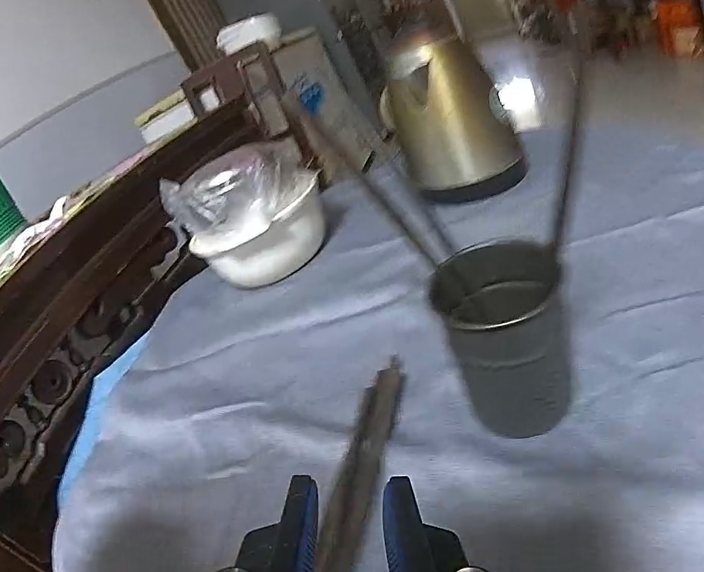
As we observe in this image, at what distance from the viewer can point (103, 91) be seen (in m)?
1.81

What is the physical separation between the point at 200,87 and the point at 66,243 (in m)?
1.26

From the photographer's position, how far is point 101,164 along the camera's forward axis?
1.76m

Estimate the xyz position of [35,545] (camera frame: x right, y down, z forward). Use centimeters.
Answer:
(-40.1, 30.7, 43.2)

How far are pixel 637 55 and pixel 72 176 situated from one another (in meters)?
3.91

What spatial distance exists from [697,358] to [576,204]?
247 mm

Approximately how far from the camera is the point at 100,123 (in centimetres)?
177.9

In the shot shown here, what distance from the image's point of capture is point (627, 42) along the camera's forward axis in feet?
10.60

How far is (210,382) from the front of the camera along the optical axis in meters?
0.47

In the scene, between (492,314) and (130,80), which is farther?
(130,80)

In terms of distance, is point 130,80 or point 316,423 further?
point 130,80

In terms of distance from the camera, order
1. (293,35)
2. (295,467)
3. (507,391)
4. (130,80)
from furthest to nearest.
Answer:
(293,35) > (130,80) > (295,467) > (507,391)

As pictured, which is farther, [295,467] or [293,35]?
[293,35]

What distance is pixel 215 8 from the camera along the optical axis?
259.1 cm

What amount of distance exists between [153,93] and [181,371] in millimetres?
2073

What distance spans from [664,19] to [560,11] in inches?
39.91

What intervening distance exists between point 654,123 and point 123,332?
2.44 metres

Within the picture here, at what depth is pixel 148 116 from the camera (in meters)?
1.76

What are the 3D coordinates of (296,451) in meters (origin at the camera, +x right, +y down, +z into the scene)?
(-0.042, 0.124, 0.341)

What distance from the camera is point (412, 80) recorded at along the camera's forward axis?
49.8cm

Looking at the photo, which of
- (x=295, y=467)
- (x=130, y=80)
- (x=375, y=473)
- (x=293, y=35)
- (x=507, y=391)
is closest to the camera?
(x=507, y=391)

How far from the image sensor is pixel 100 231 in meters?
0.62

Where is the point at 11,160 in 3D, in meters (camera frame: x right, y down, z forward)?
(-1.221, -0.518, 1.371)
